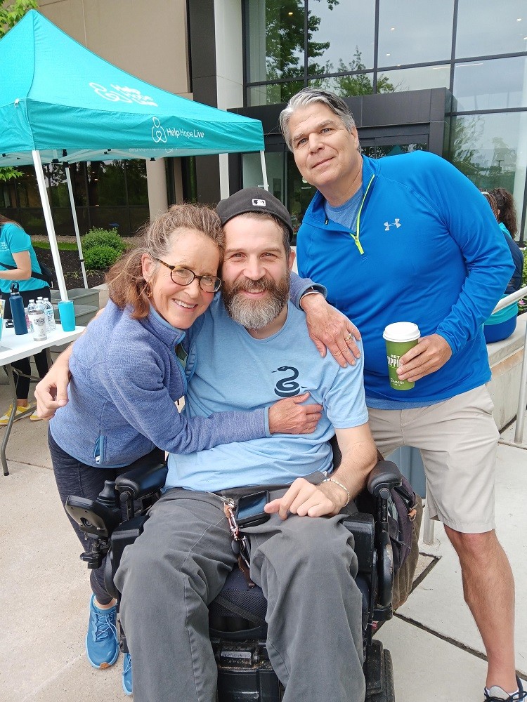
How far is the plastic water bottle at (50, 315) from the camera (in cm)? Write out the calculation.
Opposite edges: (46, 298), (52, 332)
Physical size: about 29.2 cm
Size in the image = sqrt((52 - 46)^2 + (332 - 298)^2) = 35 px
Focal length: about 550 px
Distance from the camera = focal length * physical size / size in the image = 550 * 29.2 / 35 = 458.9 cm
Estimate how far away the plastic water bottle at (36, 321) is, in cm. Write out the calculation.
Opposite edges: (33, 300), (41, 341)
Physical size: about 32.0 cm
Size in the image = sqrt((41 - 33)^2 + (341 - 300)^2) = 42 px
Distance from the camera = focal length * physical size / size in the image = 550 * 32.0 / 42 = 419.0 cm
